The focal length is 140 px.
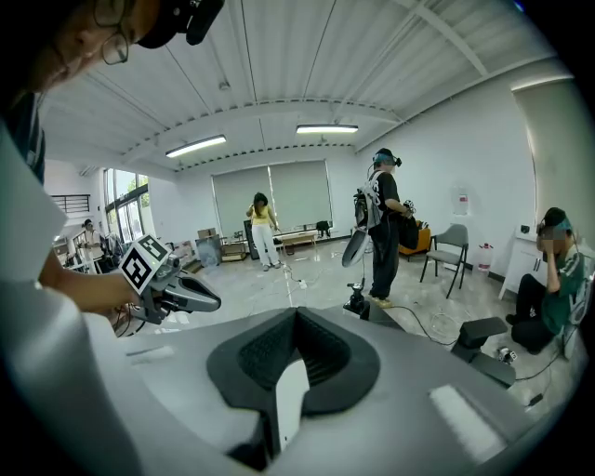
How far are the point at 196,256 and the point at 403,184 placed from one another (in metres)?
6.01

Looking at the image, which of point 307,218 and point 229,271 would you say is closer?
point 229,271

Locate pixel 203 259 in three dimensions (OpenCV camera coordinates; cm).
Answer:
(-259.9, 62.9, 344.7)

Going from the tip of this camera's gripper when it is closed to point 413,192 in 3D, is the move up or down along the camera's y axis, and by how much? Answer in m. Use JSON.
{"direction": "up", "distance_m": 1.003}

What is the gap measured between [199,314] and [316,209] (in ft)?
12.90

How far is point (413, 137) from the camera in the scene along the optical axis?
1995 mm

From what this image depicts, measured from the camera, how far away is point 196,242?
3.35 m

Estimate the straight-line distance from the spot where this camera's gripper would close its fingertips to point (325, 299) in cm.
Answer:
183.7

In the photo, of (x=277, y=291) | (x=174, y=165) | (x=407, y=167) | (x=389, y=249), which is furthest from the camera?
(x=174, y=165)

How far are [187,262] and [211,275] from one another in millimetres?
1233

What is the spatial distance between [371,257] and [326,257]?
3.259ft

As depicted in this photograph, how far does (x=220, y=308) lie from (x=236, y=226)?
110.87 inches

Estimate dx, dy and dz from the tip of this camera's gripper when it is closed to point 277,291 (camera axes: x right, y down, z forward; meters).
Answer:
(-0.293, 0.788, 1.971)

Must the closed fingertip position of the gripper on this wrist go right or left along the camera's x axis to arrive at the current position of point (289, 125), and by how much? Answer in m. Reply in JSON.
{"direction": "left", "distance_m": 0.148}

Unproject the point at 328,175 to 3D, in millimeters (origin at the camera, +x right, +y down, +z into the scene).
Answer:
(988, -1933, 4106)

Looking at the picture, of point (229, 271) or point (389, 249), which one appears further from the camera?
point (229, 271)

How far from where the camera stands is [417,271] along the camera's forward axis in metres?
1.81

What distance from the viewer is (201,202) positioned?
375.1 centimetres

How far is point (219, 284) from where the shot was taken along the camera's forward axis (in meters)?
2.50

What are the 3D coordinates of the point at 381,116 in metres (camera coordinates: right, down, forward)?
(1.629, -2.322, 1.952)

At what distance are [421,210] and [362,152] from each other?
2.60m

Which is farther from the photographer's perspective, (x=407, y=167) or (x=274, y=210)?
(x=274, y=210)

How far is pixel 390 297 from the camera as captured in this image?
1.49 m

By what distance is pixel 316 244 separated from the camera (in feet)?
13.98

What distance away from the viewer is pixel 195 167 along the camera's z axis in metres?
3.50

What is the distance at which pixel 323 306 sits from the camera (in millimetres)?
1610

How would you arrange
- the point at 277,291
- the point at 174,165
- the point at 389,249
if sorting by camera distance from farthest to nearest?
1. the point at 174,165
2. the point at 277,291
3. the point at 389,249
